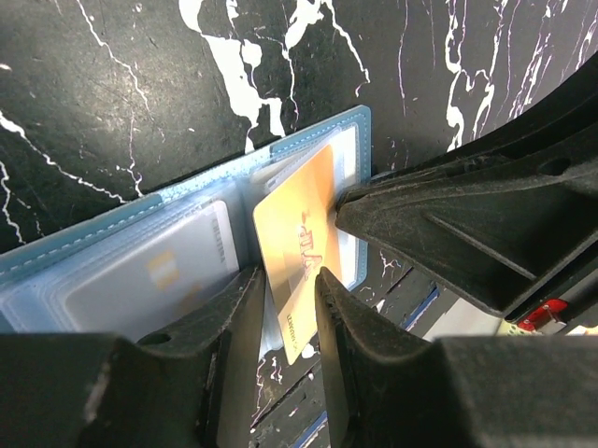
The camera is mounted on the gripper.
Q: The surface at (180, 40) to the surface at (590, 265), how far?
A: Straight-line distance, the surface at (180, 40) to the surface at (590, 265): 15.3 cm.
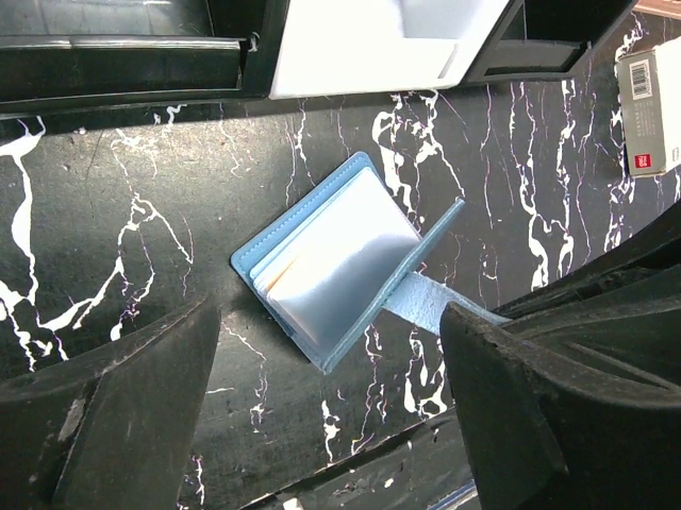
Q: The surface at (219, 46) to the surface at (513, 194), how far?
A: Straight-line distance, the surface at (219, 46) to the surface at (513, 194): 25.0 cm.
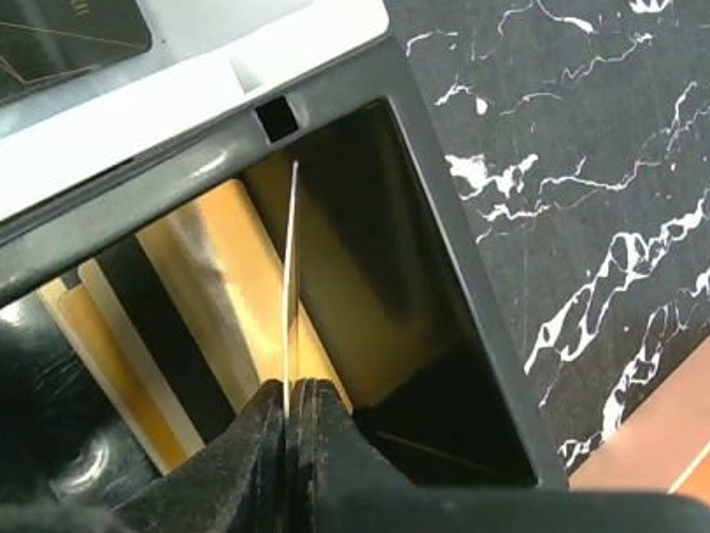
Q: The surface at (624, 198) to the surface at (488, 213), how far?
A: Straight-line distance, the surface at (624, 198) to the surface at (488, 213): 8.9 cm.
